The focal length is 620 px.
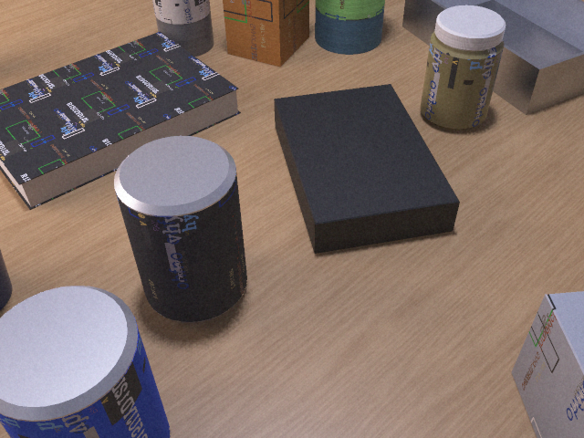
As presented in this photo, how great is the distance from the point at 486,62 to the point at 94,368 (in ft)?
1.34

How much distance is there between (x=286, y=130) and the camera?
531 millimetres

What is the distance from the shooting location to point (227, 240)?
1.277ft

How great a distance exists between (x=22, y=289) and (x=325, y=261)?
223 mm

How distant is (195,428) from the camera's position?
1.225 feet

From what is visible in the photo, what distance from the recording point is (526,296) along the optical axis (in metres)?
0.44

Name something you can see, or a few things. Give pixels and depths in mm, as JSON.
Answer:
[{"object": "can", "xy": [184, 226], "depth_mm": 360}, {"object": "book", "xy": [96, 115], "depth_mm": 558}, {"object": "box", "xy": [361, 169], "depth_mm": 492}]

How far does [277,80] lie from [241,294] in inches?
11.37

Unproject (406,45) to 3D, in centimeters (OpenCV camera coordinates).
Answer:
(12.8, -19.5, 69.5)

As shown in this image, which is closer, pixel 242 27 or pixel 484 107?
pixel 484 107

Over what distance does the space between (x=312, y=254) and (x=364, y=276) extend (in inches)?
1.74

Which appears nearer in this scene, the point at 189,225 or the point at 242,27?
the point at 189,225

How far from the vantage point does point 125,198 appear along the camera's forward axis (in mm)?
361

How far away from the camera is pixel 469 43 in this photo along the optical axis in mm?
515

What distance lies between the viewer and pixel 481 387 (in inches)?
15.35

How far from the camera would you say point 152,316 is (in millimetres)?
433

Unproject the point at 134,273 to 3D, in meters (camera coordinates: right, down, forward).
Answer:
(-0.117, 0.040, 0.462)
